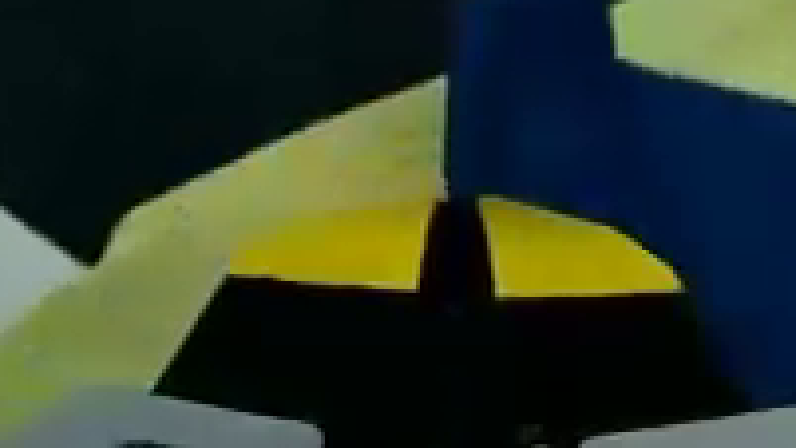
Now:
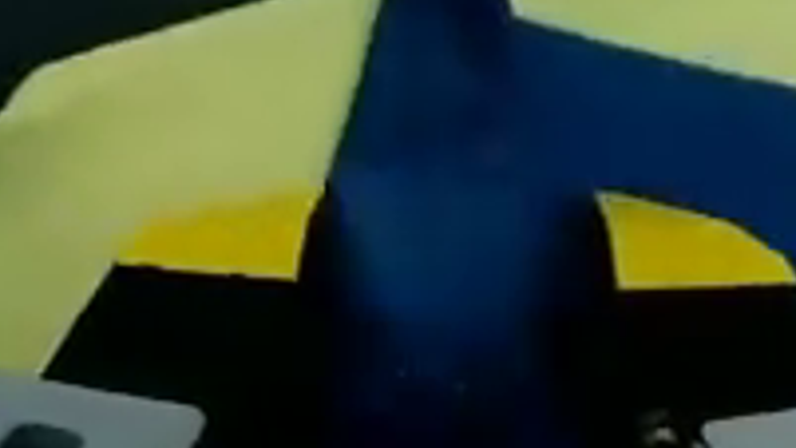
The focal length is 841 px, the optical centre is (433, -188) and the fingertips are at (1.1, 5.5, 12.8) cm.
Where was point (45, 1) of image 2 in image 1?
[119, 129]
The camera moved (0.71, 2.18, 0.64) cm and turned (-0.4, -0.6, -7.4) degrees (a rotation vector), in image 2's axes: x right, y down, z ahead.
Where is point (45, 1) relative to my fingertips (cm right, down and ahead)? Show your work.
Match in image 1: (119, 129)
Lens distortion: too large to triangulate
Depth by eye: about 17.6 cm
Right of the camera: about -9.0 cm
Down from the camera: about 4.4 cm
Offset = (right, down, depth) - fingertips = (-9.0, 4.4, 17.6) - (1.1, 5.5, 12.8) = (-10.1, -1.1, 4.8) cm
Between the fingers? no
